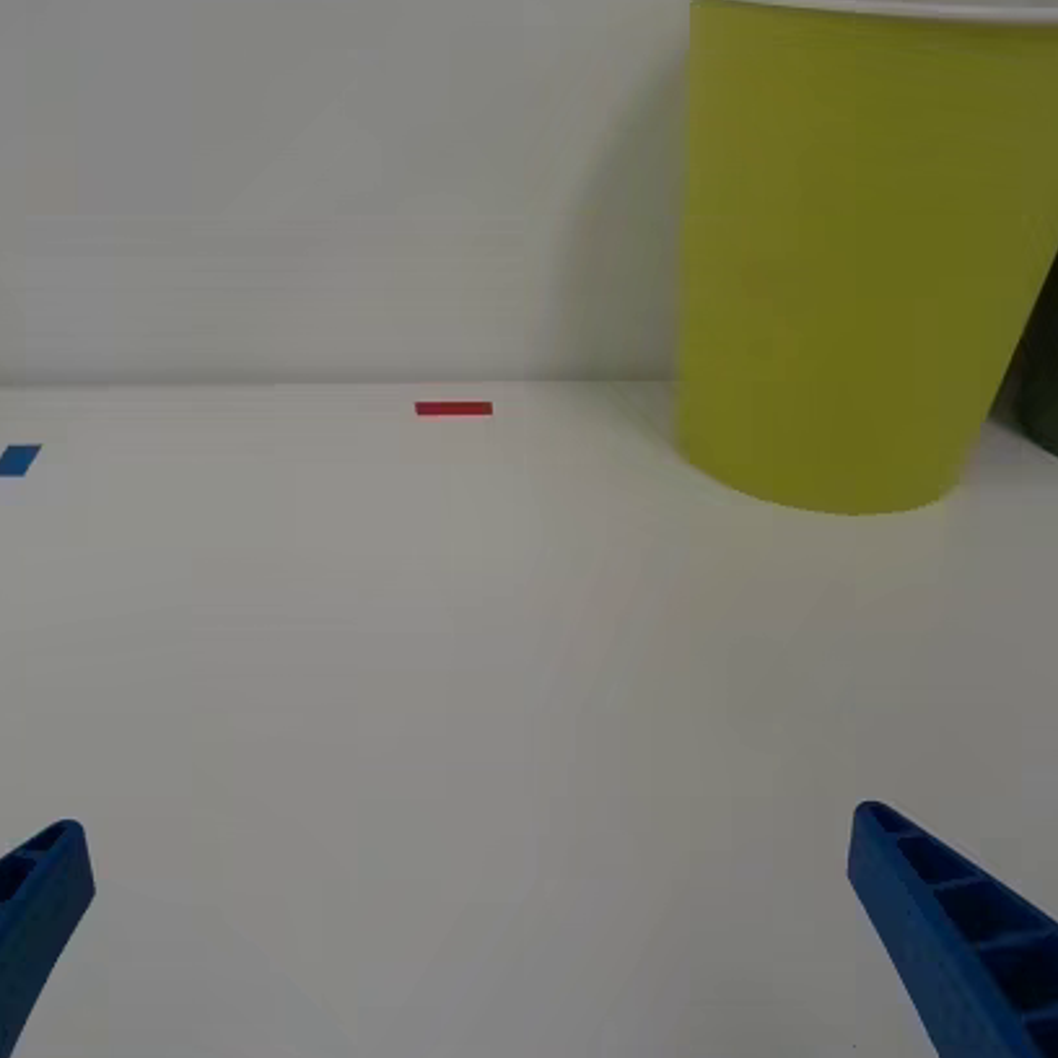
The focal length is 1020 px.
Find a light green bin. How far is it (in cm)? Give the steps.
Pixel: (875, 234)
Edge pixels: (883, 513), (895, 2)
Size in pixels = sqrt((895 - 883)**2 + (513 - 2)**2) = 511 px
Actual size ~ 23.5 cm
Distance from the camera = focal length * actual size / size in pixels = 1020 * 23.5 / 511 = 46.9 cm
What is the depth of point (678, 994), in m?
0.277
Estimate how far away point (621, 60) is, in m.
0.552
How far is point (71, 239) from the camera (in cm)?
58.2
